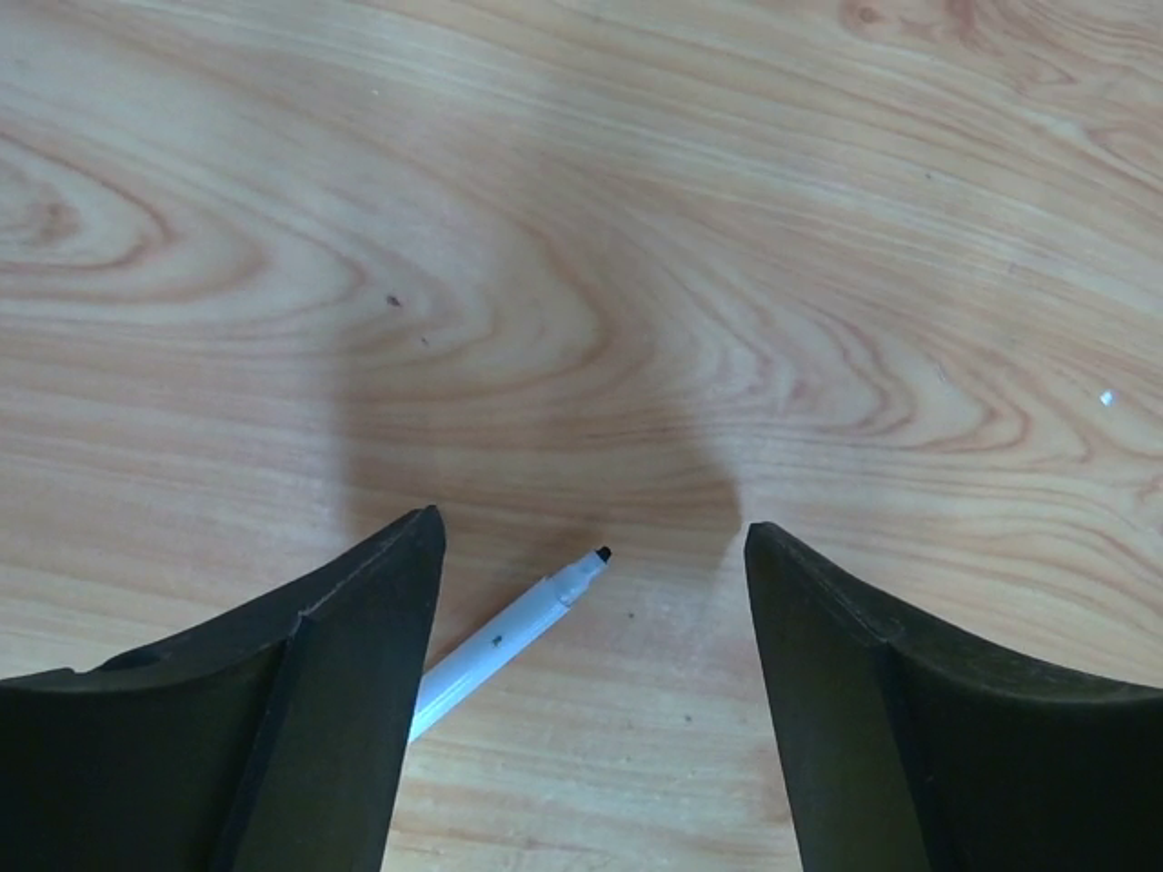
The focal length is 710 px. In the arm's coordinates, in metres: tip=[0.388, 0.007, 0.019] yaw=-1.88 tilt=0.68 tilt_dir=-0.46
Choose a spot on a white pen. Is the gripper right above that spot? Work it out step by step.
White pen: at (547, 600)
Spot straight below the gripper: (585, 520)
Error right in the image ≈ -0.009 m
Error up in the image ≈ -0.019 m
Image right, in the arm's axes = (cos(yaw), sin(yaw)) = (cos(-1.88), sin(-1.88)) = (-0.304, -0.953)
Image up, in the arm's axes = (-sin(yaw), cos(yaw)) = (0.953, -0.304)
Move = error right × image right + error up × image up = -0.009 × (-0.304, -0.953) + (-0.019) × (0.953, -0.304) = (-0.015, 0.014) m
Goal = tip + move = (0.388, 0.007) + (-0.015, 0.014) = (0.373, 0.021) m
Distance to move = √((-0.015)² + 0.014²) = 0.021 m
Lined up (within 0.02 m)? 0.021 ≥ 0.02, so no
